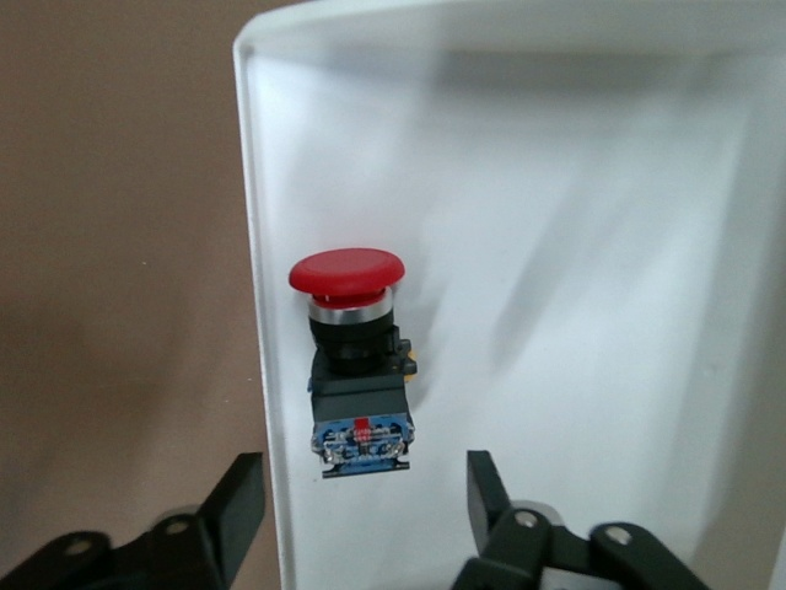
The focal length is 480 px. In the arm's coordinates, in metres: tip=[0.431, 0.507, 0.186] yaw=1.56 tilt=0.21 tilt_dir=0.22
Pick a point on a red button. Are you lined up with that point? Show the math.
Red button: at (355, 358)
Spot straight below the gripper: (364, 361)
Error right in the picture ≈ -0.004 m
Error up in the picture ≈ 0.002 m
Picture right, in the arm's axes = (cos(yaw), sin(yaw)) = (cos(1.56), sin(1.56)) = (0.011, 1.000)
Picture up, in the arm's axes = (-sin(yaw), cos(yaw)) = (-1.000, 0.011)
Move = error right × picture right + error up × picture up = -0.004 × (0.011, 1.000) + 0.002 × (-1.000, 0.011) = (-0.002, -0.004) m
Target = tip + move = (0.431, 0.507) + (-0.002, -0.004) = (0.429, 0.503) m
Distance to move = √((-0.002)² + (-0.004)²) = 0.004 m
Lined up (within 0.02 m)? 0.004 < 0.02, so yes
